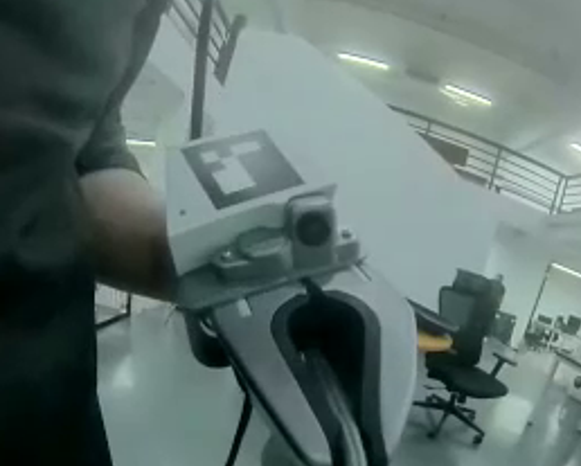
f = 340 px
The distance between the camera and the surface at (x=127, y=314) comes out to three hundred twenty-one centimetres.
The 3D distance between the surface at (x=465, y=280) and the surface at (x=226, y=70) comes to three hundred fifty-nine centimetres.
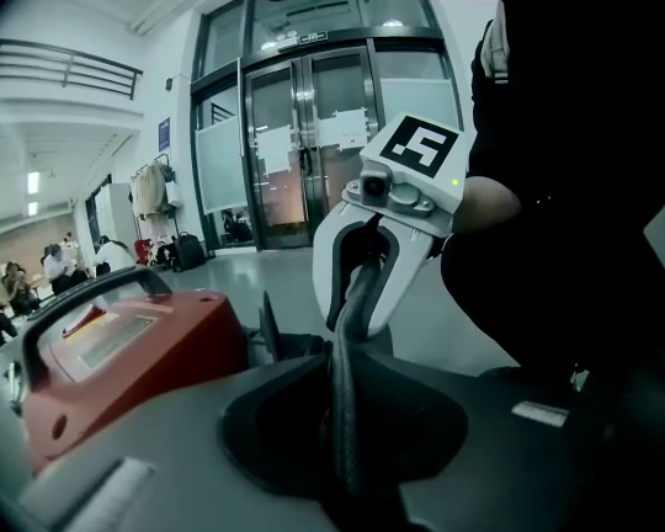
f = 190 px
The distance between the camera and the surface at (x=468, y=132) comes out to one hundred thirty-seven centimetres.
The 3D distance between the surface at (x=297, y=133) and the surface at (x=280, y=254) comes to one hundred thirty-three centimetres.
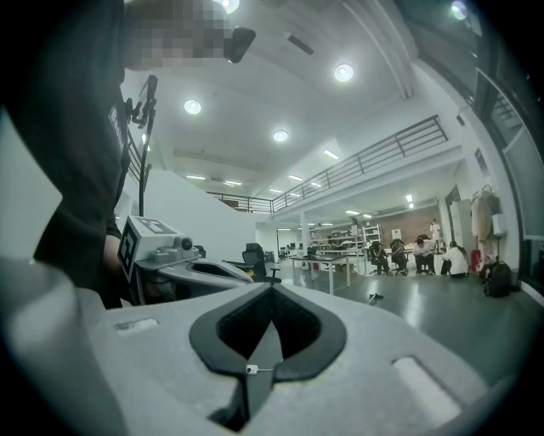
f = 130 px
The distance between the camera and the surface at (x=211, y=111) comes out to three hundred thirty-five centimetres.
The 3D distance between the surface at (x=279, y=115) and the surface at (x=218, y=220) comes to four hundred twelve centimetres.
